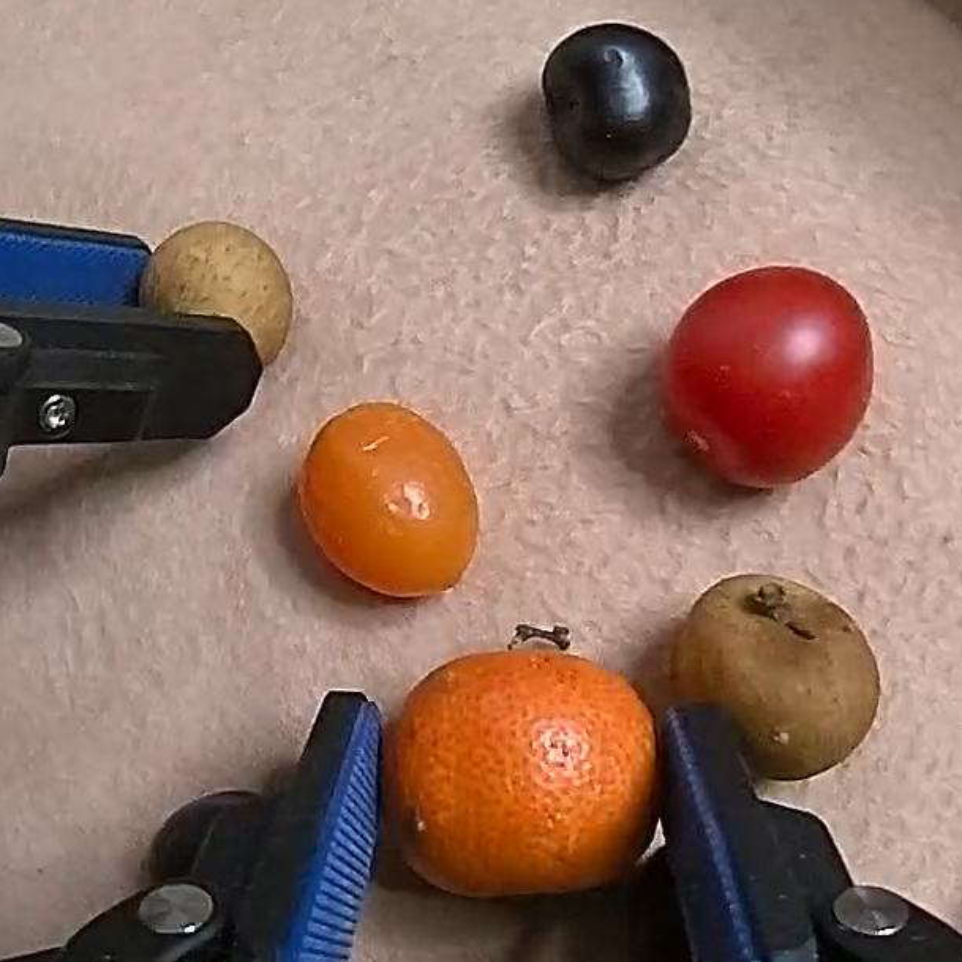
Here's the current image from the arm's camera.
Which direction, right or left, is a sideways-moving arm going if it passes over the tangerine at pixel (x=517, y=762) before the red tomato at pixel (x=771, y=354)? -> Right.
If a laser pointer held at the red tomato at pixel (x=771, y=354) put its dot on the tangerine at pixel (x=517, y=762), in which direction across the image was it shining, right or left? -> Left.
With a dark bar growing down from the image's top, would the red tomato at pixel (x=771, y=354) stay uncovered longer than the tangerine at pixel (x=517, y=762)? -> No.
